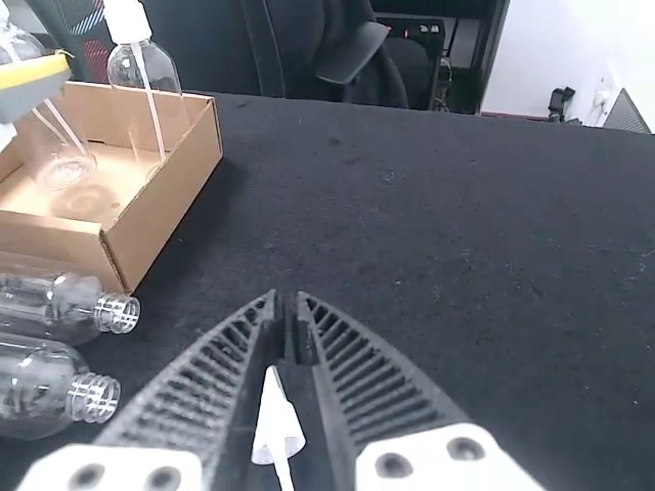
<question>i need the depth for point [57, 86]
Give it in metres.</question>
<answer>0.25 meters.</answer>
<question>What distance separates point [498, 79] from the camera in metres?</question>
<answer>The camera is 1.62 meters from point [498, 79].</answer>
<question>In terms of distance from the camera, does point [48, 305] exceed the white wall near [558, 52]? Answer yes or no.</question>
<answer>No</answer>
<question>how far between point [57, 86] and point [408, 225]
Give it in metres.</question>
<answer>0.21 meters or so.</answer>
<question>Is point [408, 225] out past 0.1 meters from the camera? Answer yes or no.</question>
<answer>Yes</answer>
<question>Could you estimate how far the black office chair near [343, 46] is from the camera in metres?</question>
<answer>The black office chair near [343, 46] sits about 0.63 meters away.</answer>
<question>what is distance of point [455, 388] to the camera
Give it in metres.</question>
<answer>Maybe 0.21 meters.</answer>
